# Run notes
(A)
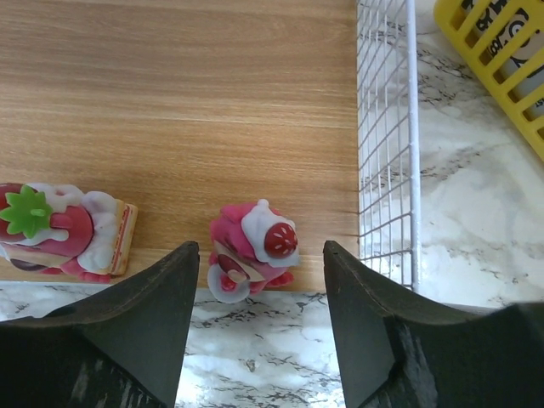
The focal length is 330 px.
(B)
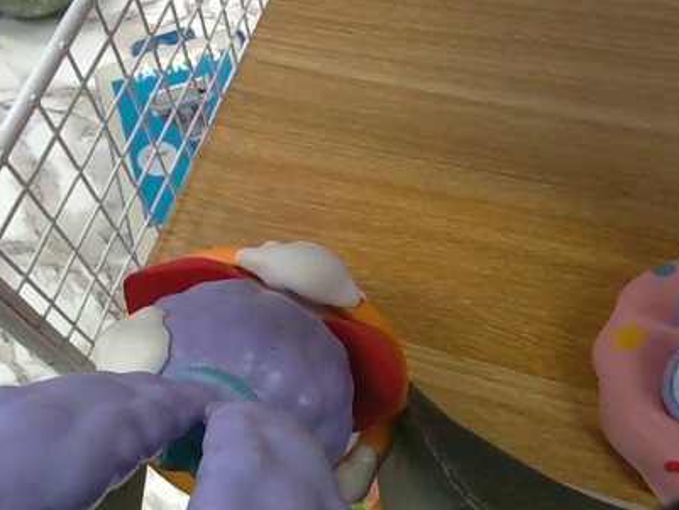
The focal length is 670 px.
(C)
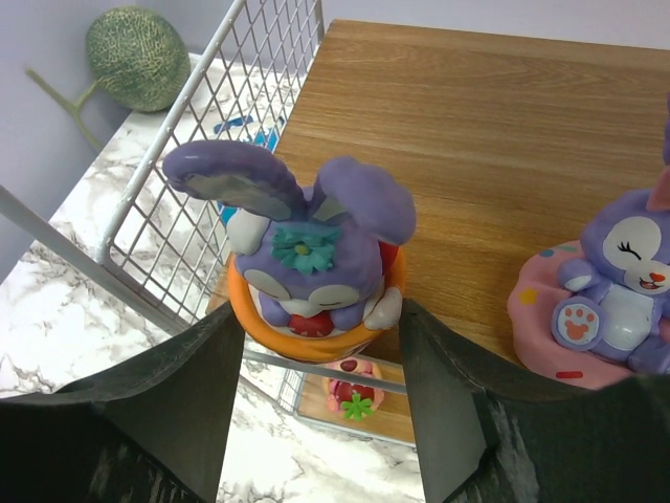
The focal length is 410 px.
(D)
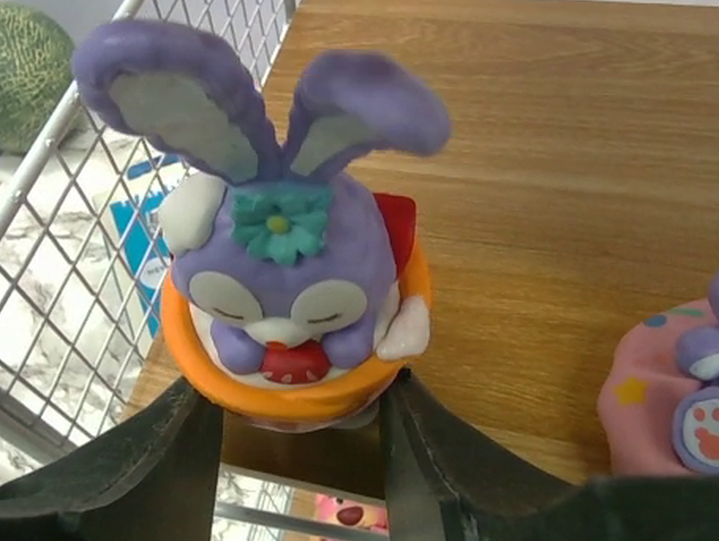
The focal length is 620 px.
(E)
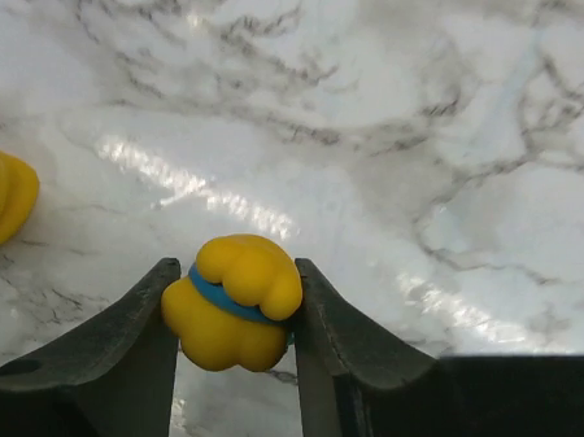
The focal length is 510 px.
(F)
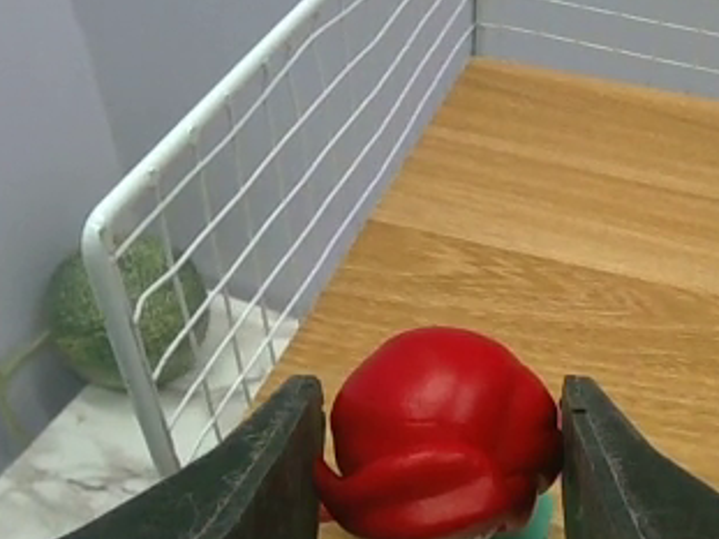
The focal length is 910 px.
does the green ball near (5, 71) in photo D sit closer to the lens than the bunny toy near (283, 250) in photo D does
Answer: No
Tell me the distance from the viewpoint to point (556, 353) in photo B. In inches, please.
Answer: 6.2 inches
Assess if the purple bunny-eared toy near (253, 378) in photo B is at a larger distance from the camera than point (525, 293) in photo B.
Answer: No
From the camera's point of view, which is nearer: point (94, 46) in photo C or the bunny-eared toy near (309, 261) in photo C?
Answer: The bunny-eared toy near (309, 261) in photo C
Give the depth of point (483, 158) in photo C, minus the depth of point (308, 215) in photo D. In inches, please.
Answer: 3.9 inches
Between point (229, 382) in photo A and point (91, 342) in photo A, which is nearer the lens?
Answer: Point (91, 342) in photo A
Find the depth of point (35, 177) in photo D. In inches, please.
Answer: 4.2 inches
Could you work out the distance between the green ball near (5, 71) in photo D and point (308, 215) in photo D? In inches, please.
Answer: 19.2 inches
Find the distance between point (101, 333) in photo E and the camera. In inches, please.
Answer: 3.5 inches
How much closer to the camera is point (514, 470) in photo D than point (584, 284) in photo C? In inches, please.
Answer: 1.6 inches
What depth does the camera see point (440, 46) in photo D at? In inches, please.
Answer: 8.6 inches
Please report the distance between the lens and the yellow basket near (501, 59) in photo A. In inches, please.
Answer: 7.4 inches
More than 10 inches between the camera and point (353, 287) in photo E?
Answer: No
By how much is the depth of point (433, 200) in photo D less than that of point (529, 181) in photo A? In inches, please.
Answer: 1.2 inches
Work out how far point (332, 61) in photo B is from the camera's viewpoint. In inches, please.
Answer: 7.9 inches
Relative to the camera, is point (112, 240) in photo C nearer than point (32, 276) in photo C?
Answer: Yes
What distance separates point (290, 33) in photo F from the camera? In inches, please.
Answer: 7.0 inches
